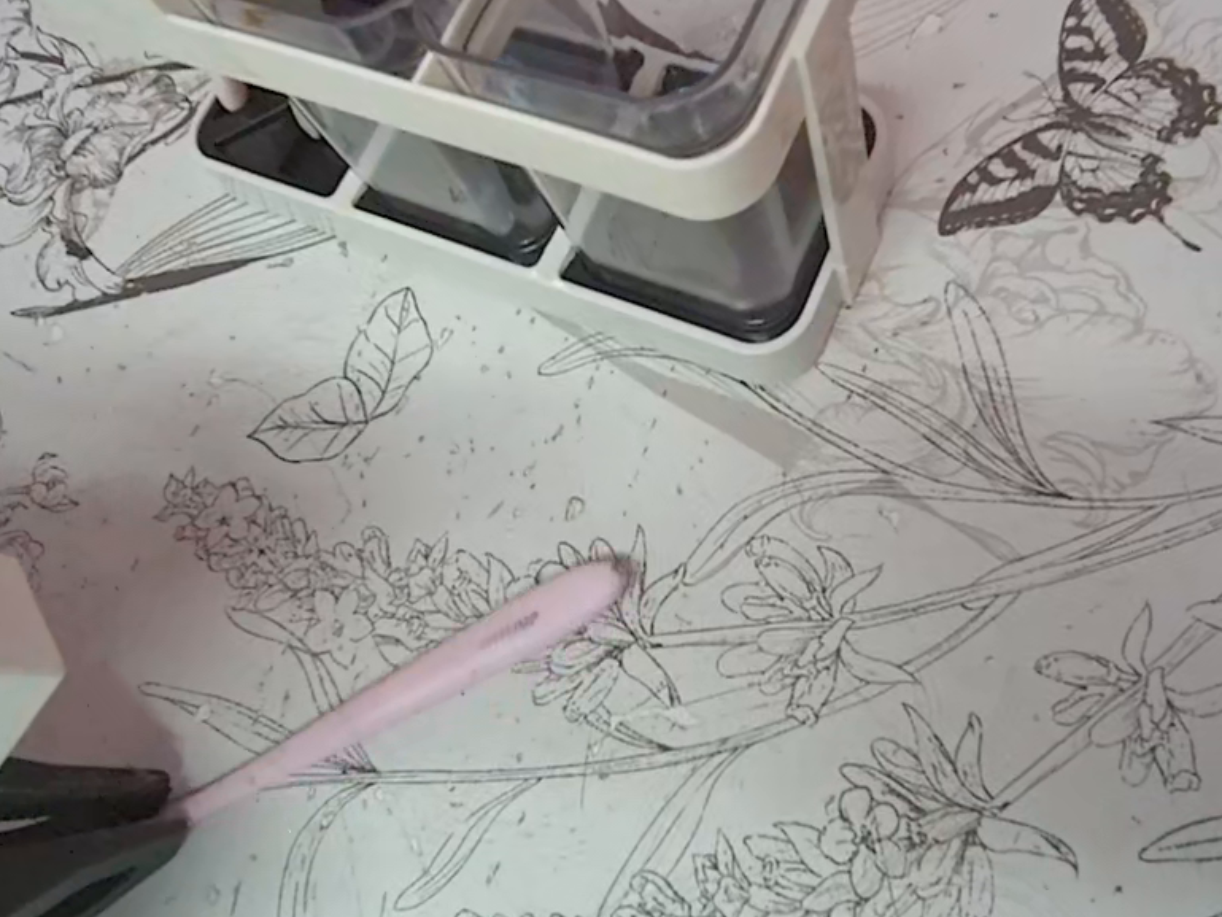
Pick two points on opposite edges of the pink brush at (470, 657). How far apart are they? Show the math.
Real size ≈ 13.9 cm
Endpoints: (186, 817), (627, 570)
Size in pixels = sqrt((627 - 186)^2 + (817 - 570)^2) = 505 px
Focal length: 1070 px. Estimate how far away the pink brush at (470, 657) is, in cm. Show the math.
Depth = focal length * real size / size in pixels = 1070 * 13.9 / 505 = 29.5 cm
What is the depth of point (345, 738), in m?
0.29
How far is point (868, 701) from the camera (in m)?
0.26
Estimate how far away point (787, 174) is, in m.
0.25
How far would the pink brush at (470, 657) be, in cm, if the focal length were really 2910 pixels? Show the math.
Depth = focal length * real size / size in pixels = 2910 * 13.9 / 505 = 80.1 cm
